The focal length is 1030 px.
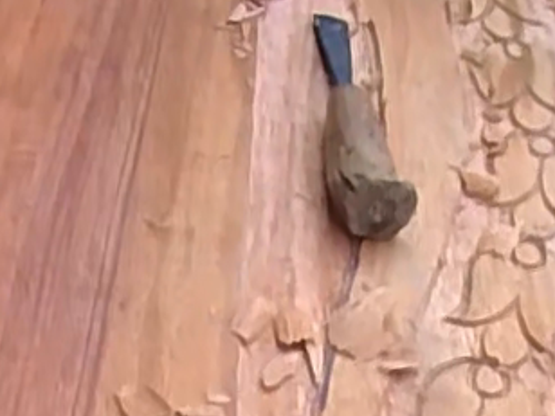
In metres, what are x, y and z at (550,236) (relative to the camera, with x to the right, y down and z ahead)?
(0.157, 0.017, 0.588)

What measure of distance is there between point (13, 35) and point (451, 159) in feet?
0.96

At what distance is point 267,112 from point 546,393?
244mm

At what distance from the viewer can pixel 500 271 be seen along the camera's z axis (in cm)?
56.7

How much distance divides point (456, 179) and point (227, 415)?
0.21 m

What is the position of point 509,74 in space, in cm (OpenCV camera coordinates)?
(15.6, -9.0, 68.5)

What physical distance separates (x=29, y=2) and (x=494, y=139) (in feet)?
1.06

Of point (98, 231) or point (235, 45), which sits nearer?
point (98, 231)

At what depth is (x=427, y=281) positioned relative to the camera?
1.827ft

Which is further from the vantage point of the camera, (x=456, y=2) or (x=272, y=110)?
(x=456, y=2)

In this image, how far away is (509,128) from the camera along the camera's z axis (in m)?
0.65

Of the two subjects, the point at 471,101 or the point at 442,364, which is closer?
the point at 442,364

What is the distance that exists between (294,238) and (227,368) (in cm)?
9.3

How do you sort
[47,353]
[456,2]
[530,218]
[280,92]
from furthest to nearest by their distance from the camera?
[456,2], [280,92], [530,218], [47,353]

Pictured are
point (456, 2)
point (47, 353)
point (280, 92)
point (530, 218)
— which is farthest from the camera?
point (456, 2)

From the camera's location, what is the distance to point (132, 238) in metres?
0.56

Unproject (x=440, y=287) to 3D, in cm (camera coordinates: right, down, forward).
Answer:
(8.8, 4.3, 55.7)

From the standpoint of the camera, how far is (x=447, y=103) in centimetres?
66.3

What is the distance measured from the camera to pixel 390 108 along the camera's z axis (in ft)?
2.15

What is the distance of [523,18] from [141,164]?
12.22 inches

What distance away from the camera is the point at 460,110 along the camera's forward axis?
0.66m

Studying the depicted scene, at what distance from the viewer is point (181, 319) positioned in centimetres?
52.9

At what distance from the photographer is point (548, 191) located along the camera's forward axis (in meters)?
0.61
